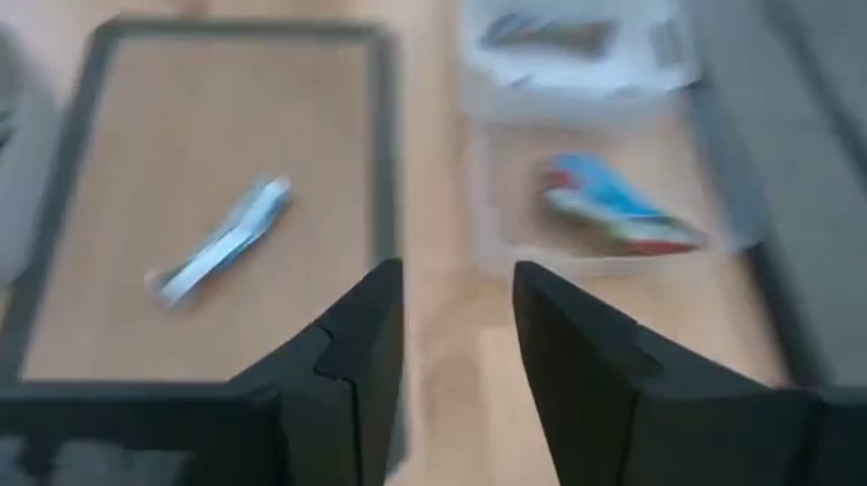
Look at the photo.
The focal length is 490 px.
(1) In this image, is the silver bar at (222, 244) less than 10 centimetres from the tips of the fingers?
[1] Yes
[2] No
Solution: [2] No
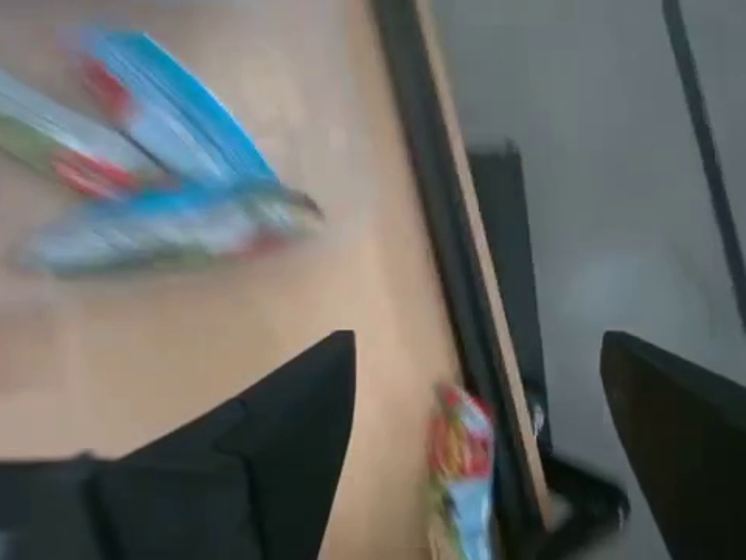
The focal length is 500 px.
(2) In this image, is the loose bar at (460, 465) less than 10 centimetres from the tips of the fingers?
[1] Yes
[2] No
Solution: [2] No
